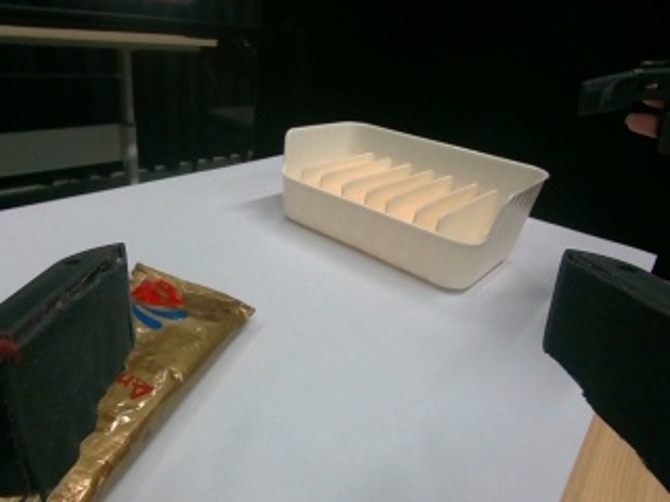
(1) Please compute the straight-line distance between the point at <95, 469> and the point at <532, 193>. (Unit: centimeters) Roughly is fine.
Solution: about 38 cm
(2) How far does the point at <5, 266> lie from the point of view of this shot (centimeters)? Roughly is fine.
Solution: about 34 cm
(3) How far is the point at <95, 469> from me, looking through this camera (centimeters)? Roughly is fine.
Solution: about 18 cm
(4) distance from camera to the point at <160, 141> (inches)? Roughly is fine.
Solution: about 98 in
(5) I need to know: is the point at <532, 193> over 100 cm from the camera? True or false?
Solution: false
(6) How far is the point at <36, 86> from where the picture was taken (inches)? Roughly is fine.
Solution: about 71 in
